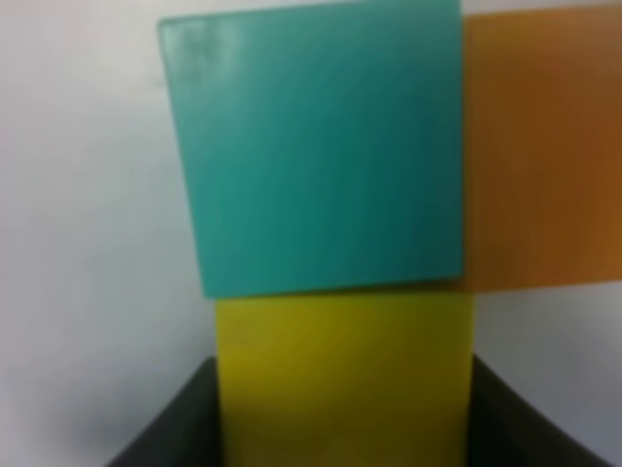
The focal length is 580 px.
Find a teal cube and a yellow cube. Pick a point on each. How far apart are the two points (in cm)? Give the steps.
Teal cube: at (321, 145), depth ≈ 8.4 cm
Yellow cube: at (344, 375), depth ≈ 9.7 cm
Offset in the image plane ≈ 3.6 cm
Depth offset = 9.7 - 8.4 = 1.3 cm
Straight-line distance = √(offset in the image plane² + depth offset²) = √(3.6² + 1.3²) = 3.8 cm
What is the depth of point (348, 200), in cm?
8.6
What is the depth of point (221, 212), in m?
0.086
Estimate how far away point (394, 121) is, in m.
0.083
